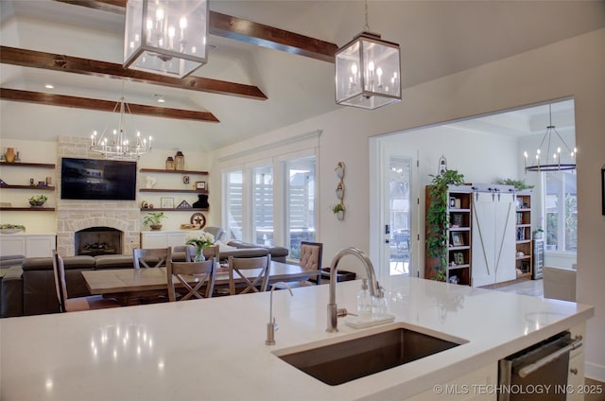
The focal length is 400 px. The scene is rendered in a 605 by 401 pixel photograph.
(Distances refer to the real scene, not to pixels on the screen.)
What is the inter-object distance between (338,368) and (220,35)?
3.48m

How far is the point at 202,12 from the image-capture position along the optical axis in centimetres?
204

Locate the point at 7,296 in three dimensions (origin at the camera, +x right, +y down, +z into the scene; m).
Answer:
(-3.09, 1.00, 4.14)

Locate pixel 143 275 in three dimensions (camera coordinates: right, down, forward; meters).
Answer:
(-1.47, 0.70, 3.67)

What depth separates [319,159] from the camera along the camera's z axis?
6.29 meters

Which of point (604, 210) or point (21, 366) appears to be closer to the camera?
point (21, 366)

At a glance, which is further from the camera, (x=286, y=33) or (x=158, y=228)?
(x=158, y=228)

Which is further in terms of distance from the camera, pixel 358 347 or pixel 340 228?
pixel 340 228

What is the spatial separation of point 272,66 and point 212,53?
96 centimetres

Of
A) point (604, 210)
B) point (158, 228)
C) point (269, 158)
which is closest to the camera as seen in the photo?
point (604, 210)

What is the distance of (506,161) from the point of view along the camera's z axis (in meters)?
8.25

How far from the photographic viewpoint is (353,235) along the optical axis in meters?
5.60

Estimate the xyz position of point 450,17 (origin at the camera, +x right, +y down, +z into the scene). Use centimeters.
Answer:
(138, -170, 369)

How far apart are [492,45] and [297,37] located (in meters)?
1.97

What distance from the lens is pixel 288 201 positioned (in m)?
7.21

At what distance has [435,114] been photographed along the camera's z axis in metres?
4.42

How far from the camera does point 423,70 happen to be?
440 centimetres

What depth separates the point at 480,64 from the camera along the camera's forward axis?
12.9ft

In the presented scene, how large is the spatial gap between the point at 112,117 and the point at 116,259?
5.40 meters

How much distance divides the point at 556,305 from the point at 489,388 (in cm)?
89

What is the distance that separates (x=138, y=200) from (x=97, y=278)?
6.25m

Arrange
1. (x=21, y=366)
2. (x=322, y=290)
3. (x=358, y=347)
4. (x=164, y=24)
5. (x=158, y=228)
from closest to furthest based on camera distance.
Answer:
(x=21, y=366)
(x=358, y=347)
(x=164, y=24)
(x=322, y=290)
(x=158, y=228)

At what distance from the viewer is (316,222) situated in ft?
21.0
